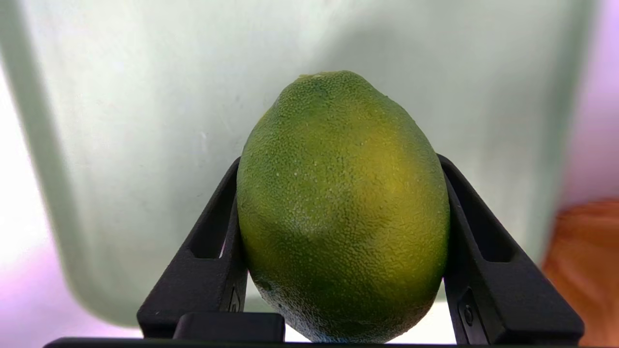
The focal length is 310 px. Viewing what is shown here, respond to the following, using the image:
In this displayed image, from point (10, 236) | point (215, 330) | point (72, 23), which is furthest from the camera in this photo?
point (10, 236)

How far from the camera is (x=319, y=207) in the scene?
7.6cm

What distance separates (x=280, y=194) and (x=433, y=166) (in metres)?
0.044

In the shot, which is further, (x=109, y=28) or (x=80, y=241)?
(x=80, y=241)

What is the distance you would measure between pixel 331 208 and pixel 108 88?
135mm

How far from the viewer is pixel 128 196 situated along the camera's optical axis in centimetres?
16.6

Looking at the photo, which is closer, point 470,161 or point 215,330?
point 215,330

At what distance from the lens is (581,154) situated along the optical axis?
7.57 inches

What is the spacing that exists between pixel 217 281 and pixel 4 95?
0.506 ft

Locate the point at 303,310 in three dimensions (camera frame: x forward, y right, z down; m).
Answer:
(0.083, -0.002, 0.036)

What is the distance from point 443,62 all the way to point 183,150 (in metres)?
0.143

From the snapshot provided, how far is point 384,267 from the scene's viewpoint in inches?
2.99

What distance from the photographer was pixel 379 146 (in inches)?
3.17

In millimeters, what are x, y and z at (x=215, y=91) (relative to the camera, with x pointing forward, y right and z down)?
(155, -48, -42)

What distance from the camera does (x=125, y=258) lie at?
17.7cm

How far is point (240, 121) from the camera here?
161 millimetres

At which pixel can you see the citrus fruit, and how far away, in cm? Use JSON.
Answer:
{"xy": [341, 208], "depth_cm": 7.5}

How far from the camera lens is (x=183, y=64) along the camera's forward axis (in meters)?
0.149
